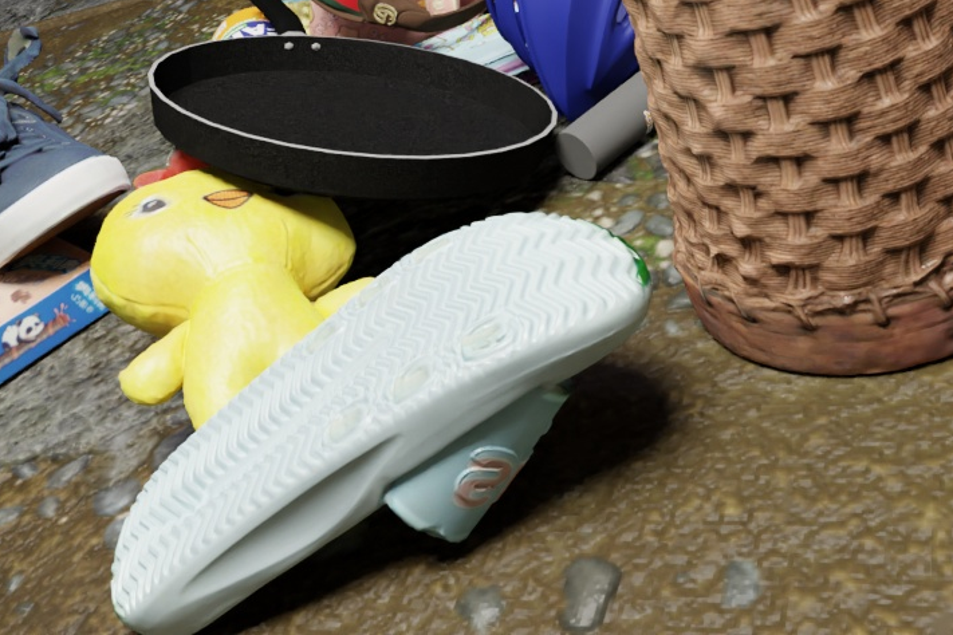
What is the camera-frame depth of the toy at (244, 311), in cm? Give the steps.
Opposite edges: (119, 385), (334, 202)
Real size parallel to the image plane ≈ 13.9 cm
Apparent size = sqrt((334 - 119)^2 + (385 - 202)^2) = 282 px
Focal length ≈ 1230 px
Distance from the camera = focal length * real size / apparent size = 1230 * 13.9 / 282 = 60.6 cm
